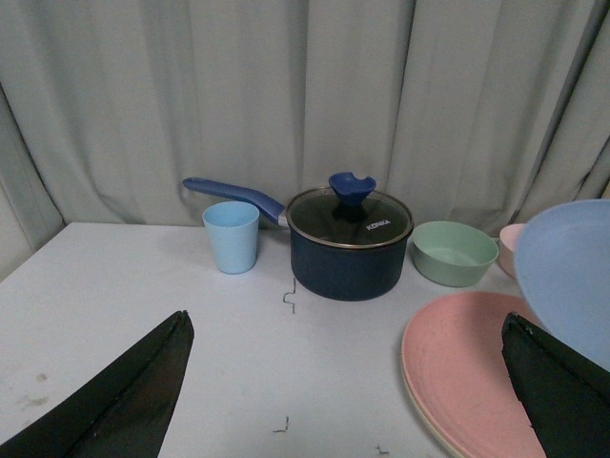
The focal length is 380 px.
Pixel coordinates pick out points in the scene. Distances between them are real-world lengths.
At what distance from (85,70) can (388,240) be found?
0.449 m

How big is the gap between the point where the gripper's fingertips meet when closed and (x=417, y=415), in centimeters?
30.8

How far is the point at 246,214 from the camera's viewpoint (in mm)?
543

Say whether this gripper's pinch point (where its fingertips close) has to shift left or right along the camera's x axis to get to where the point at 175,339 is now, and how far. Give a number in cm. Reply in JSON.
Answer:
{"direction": "left", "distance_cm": 3.9}

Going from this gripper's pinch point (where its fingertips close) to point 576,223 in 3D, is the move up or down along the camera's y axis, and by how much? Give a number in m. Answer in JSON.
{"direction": "up", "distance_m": 0.032}

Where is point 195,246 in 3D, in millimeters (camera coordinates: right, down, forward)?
(-171, 19, 598)

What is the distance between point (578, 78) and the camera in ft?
1.632

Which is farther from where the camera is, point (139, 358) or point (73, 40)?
point (73, 40)

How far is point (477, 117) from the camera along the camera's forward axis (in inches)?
20.56

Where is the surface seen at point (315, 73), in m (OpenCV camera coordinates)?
(0.014, -0.202, 0.478)

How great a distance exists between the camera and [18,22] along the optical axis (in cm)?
45.3

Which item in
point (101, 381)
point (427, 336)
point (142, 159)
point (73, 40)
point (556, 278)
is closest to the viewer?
point (101, 381)

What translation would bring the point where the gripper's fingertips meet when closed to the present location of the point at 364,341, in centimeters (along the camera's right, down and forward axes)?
(6.0, 10.1, 33.6)

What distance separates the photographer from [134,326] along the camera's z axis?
45.3 centimetres

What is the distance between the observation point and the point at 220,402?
366 mm

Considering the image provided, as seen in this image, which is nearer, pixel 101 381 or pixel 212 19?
pixel 101 381

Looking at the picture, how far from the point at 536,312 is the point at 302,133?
0.364m

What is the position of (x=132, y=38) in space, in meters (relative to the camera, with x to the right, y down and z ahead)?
(-0.210, -0.239, 0.460)

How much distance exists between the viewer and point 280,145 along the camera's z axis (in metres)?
0.546

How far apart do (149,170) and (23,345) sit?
0.907ft

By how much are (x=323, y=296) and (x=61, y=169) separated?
1.448ft

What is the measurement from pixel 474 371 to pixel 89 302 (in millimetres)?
468

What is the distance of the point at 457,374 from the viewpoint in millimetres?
390

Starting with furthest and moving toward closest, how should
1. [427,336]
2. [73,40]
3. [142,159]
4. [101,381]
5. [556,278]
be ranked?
[142,159]
[73,40]
[427,336]
[556,278]
[101,381]

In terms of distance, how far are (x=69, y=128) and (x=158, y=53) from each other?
177 mm

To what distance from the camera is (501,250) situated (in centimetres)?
55.9

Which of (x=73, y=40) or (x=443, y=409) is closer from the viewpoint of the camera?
(x=443, y=409)
